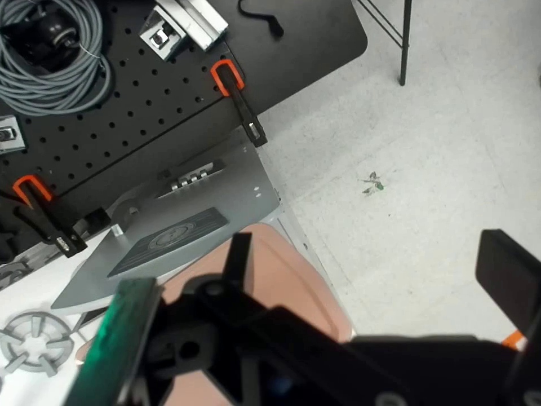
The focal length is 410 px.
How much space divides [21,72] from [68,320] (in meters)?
0.55

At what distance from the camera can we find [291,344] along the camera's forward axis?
0.288 ft

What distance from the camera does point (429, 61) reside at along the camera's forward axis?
1207mm

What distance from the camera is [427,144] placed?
1273 mm

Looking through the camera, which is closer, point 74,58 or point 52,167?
point 74,58

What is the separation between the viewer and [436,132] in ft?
4.15

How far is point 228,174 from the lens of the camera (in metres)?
0.64

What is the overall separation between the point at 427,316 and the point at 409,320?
0.07 m

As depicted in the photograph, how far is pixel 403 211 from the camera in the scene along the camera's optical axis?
1.32 m

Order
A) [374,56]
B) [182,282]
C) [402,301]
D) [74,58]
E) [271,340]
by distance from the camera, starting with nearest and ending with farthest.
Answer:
[271,340]
[182,282]
[74,58]
[374,56]
[402,301]

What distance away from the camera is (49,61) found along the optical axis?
1.479 ft

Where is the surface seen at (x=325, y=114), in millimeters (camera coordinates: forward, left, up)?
(1222, -164, 264)

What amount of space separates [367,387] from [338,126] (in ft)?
3.95

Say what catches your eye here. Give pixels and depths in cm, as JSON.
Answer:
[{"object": "green strip", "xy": [119, 338], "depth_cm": 9.8}, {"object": "tray", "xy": [293, 294], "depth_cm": 37.3}]

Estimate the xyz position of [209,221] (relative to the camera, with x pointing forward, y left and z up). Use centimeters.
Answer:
(44.8, 6.5, -2.0)

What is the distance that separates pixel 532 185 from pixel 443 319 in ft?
1.83

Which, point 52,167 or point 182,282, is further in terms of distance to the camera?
point 52,167

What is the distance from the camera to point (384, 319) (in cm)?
143.3
